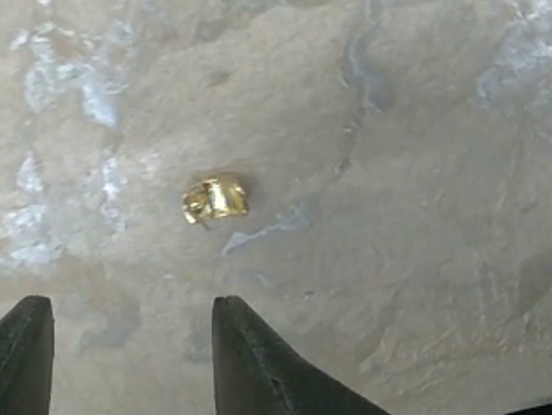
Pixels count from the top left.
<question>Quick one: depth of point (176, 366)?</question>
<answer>I'd estimate 0.203 metres.</answer>
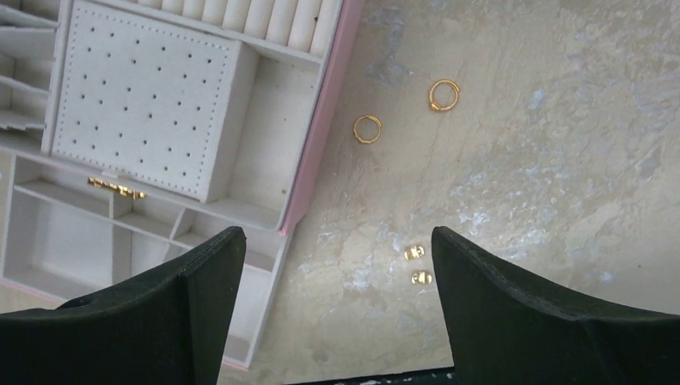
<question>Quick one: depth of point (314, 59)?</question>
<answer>I'd estimate 0.209 metres.</answer>
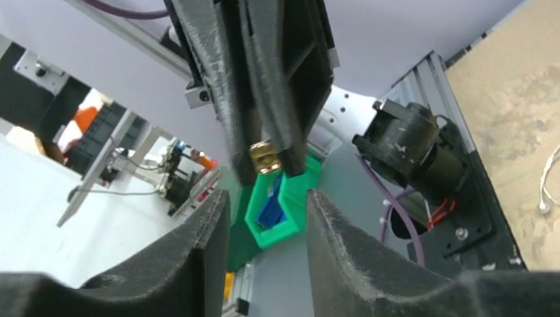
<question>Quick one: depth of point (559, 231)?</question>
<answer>I'd estimate 0.423 metres.</answer>
